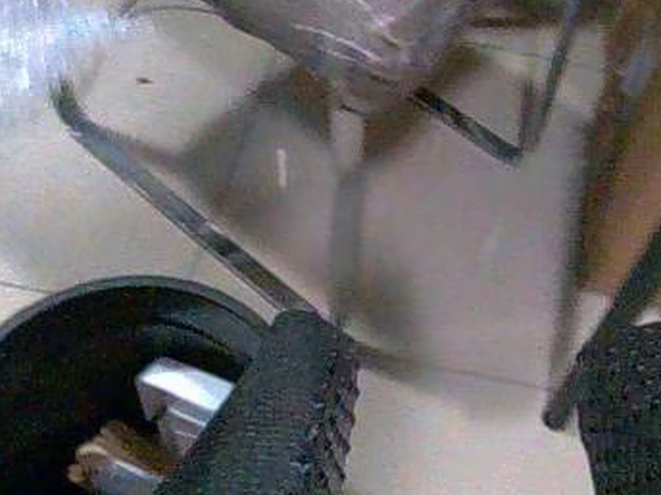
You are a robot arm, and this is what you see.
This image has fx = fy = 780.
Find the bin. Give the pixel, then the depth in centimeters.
(12, 390), 60.2 cm

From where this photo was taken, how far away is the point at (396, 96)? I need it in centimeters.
Approximately 55.9 cm

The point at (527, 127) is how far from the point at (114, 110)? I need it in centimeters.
Approximately 52.9 cm

